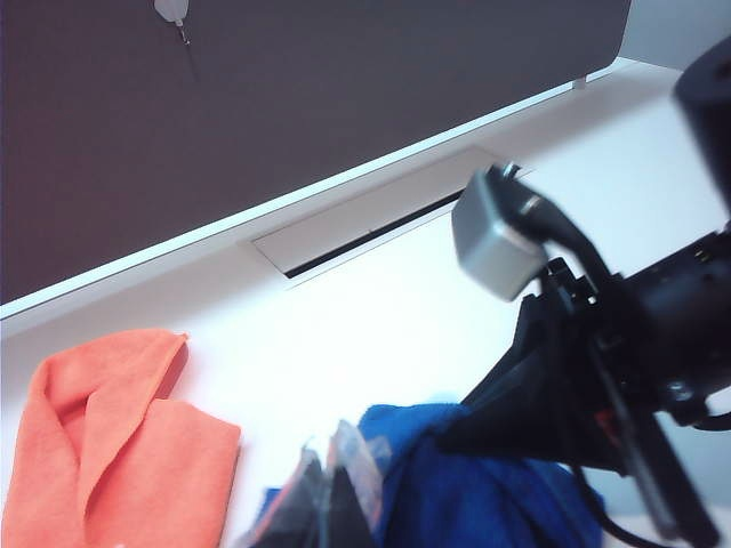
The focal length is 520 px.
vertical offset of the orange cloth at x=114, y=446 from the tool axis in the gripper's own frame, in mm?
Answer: Move 208mm down.
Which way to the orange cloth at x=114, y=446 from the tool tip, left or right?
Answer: Confirmed: left.
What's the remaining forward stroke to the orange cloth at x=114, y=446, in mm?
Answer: 199mm along the approach axis.
